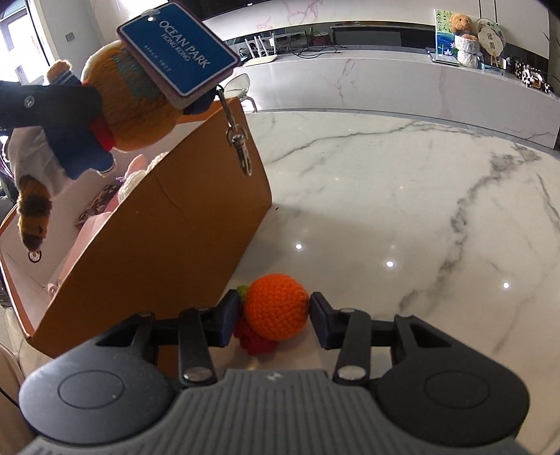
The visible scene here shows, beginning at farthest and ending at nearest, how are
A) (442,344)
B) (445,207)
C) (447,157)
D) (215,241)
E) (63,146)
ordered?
(447,157)
(445,207)
(215,241)
(63,146)
(442,344)

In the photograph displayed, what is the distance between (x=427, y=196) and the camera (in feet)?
0.752

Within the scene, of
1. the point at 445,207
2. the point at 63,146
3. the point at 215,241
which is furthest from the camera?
the point at 445,207

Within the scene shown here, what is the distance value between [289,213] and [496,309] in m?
0.207

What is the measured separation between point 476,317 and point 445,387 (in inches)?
5.83

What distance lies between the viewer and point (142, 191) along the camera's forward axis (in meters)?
0.128

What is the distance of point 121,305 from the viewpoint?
0.121 m

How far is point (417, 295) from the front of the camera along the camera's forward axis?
0.170 m

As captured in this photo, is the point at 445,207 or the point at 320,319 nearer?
the point at 320,319

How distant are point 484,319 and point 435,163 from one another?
19.2 cm

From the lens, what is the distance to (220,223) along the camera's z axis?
195 millimetres

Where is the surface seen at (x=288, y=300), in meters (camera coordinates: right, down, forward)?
(0.006, 0.032, 0.126)

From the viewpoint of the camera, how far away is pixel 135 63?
9.4cm

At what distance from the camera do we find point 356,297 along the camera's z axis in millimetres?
182

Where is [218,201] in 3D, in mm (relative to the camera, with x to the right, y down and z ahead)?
(-43, -25, 189)

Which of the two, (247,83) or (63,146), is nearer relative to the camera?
(63,146)

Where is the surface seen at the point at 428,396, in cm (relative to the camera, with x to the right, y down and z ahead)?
(3.4, 3.5, 4.3)

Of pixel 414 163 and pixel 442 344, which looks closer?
pixel 442 344

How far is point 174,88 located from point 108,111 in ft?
0.112

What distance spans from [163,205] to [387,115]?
1.360 m

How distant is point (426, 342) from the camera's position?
70 millimetres

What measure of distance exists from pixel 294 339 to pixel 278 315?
2.41 inches

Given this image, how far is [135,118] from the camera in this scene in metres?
0.104
